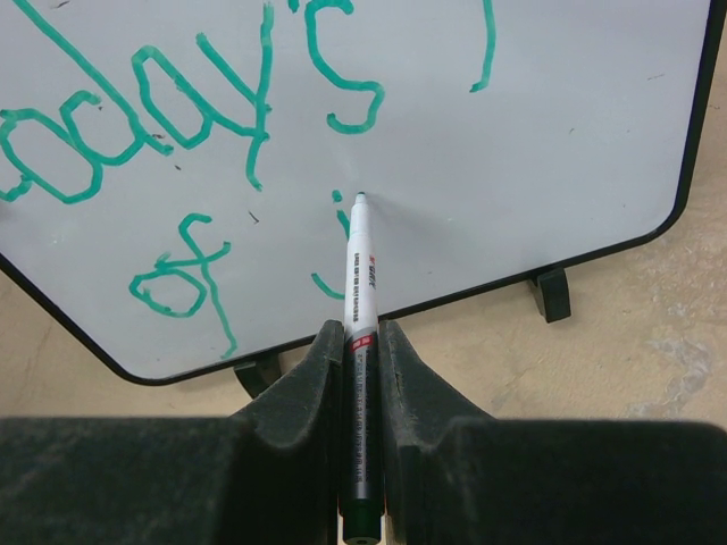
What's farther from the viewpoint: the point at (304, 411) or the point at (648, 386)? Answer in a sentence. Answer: The point at (648, 386) is more distant.
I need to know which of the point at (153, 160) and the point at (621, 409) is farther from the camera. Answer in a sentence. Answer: I think the point at (621, 409).
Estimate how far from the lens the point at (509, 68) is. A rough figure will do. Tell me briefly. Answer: About 18 cm.
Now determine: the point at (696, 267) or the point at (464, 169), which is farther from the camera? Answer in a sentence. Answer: The point at (696, 267), it's more distant.
